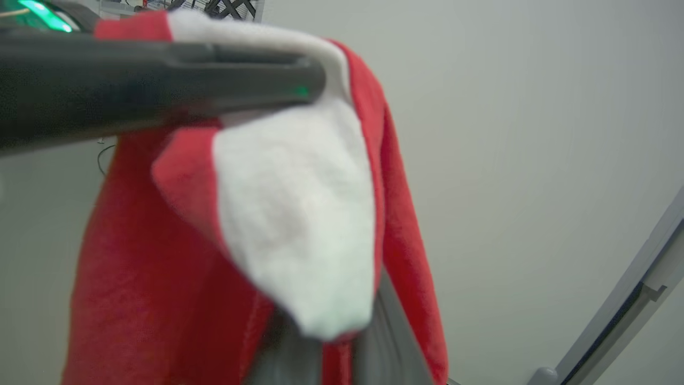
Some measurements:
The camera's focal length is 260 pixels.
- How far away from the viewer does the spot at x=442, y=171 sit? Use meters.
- 0.571 meters
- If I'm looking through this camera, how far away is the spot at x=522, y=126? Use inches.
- 19.3 inches
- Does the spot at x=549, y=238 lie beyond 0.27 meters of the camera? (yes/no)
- yes
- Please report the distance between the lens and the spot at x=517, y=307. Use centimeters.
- 54.8 centimeters
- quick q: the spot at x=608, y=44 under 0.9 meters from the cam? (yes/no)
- yes
